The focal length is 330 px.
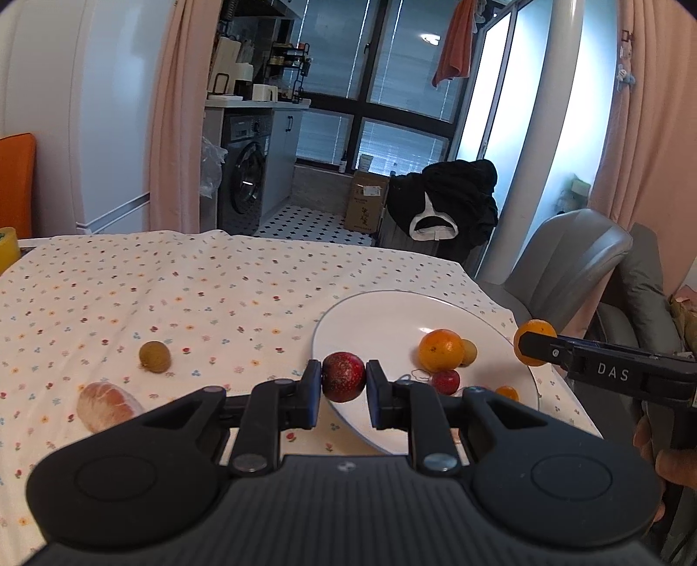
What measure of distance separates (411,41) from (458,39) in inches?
30.88

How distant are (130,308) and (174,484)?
30.6 cm

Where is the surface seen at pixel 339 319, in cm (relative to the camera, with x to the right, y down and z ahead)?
(-0.6, 2.6, 29.4)

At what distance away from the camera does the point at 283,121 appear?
205.0 cm

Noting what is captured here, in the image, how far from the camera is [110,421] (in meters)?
0.167

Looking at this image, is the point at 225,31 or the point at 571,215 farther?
the point at 225,31

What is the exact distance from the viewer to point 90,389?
18.0 centimetres

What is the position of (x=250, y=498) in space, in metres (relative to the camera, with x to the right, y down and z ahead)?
(-0.017, 0.037, 0.047)

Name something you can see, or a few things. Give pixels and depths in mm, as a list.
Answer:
- small dark red round fruit (343, 377): 137 mm
- peeled pinkish citrus segment (109, 406): 174 mm
- round white plate (375, 314): 324 mm
- orange mandarin (441, 349): 279 mm
- small yellowish fruit (468, 352): 299 mm
- brownish-green round fruit (153, 356): 225 mm

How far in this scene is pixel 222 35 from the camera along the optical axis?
1.127 metres

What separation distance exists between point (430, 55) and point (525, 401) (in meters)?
2.774

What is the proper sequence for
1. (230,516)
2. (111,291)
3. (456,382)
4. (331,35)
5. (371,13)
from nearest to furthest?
(230,516) < (456,382) < (111,291) < (371,13) < (331,35)

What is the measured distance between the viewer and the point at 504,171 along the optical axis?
4.160 ft

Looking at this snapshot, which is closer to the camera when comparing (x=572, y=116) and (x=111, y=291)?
(x=111, y=291)

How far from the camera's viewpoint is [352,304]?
0.312m

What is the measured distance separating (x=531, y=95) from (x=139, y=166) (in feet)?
5.053

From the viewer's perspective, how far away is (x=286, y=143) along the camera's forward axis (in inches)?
88.39

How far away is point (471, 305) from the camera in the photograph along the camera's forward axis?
0.430 meters
